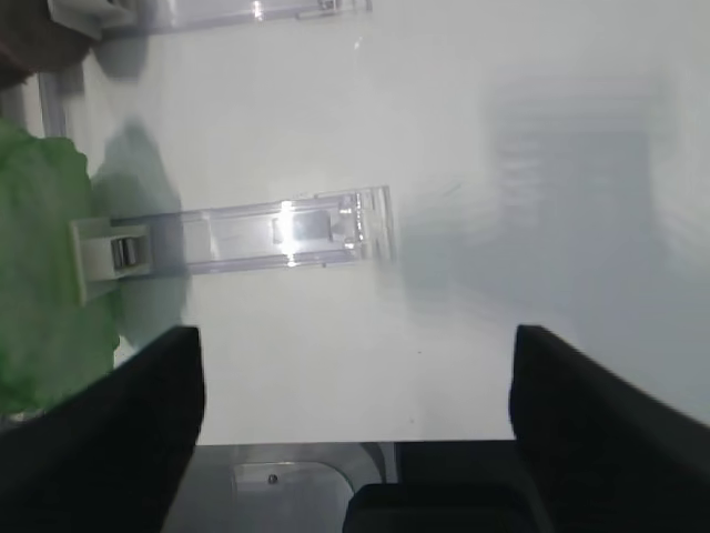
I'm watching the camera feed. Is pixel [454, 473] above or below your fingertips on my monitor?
In the image, pixel [454, 473] is below the fingertips.
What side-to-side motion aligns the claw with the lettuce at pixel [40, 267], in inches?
Probably 5.0 in left.
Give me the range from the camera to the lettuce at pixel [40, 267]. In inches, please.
Around 8.7 in.
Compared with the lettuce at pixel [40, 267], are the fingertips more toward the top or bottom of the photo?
The fingertips are closer to the bottom edge than the lettuce at pixel [40, 267].
